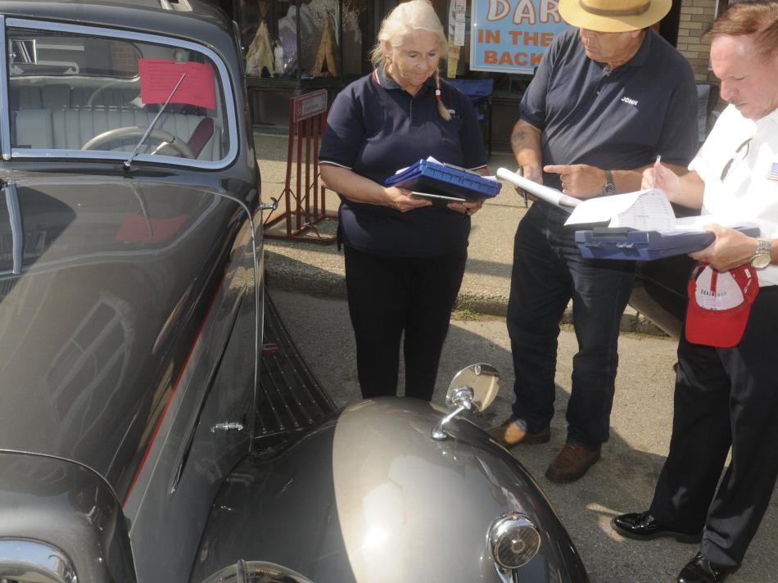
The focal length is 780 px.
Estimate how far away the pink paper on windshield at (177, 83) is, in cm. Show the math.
Edges: (139, 80), (215, 86)
Real span ≈ 27.3 cm
Span in pixels = √((215 − 139)² + (86 − 80)²) = 76 px
Distance = focal length × real span / span in pixels = 780 × 27.3 / 76 = 280.2 cm
